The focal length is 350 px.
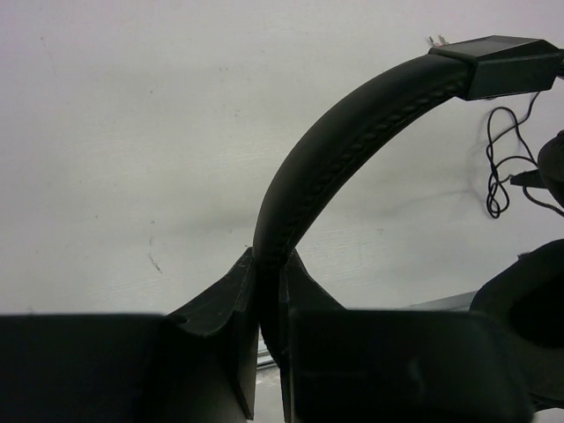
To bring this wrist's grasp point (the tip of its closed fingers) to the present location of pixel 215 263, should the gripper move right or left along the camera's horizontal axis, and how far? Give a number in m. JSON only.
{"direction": "left", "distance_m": 0.080}

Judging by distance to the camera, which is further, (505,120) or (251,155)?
(505,120)

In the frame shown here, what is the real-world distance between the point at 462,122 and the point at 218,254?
403 millimetres

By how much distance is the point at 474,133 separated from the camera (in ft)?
1.691

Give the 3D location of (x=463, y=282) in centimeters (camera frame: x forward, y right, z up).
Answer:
(52.3, 27.5, -10.1)

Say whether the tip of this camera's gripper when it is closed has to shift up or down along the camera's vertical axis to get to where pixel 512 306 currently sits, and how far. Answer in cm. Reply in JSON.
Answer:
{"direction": "down", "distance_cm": 2.5}

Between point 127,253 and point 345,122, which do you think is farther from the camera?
point 127,253

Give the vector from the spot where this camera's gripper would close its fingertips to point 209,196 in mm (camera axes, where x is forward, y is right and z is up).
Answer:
(277, -87, 41)

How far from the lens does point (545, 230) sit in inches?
21.92

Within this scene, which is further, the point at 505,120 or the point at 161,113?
the point at 505,120

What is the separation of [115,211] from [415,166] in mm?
403

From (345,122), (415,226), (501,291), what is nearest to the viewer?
(345,122)

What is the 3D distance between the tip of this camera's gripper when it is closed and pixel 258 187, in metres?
0.297

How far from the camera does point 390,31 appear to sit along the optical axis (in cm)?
47.6

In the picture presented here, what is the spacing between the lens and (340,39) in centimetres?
45.9

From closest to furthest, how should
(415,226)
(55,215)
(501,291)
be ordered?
(501,291) → (55,215) → (415,226)

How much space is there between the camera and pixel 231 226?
434mm

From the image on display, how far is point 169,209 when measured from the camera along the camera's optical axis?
416 mm

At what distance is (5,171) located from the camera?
0.372 m

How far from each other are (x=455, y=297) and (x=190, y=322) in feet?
1.757

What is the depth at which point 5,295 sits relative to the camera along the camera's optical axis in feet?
1.238

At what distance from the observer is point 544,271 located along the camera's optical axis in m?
0.157

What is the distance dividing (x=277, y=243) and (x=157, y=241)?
1.111 feet

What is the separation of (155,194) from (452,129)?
426mm

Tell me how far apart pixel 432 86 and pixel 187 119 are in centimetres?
37.1

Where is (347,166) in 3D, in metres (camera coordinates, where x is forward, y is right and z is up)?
(0.099, 0.018, 0.014)

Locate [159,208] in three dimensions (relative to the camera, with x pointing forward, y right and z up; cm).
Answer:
(41.3, -15.0, 0.9)
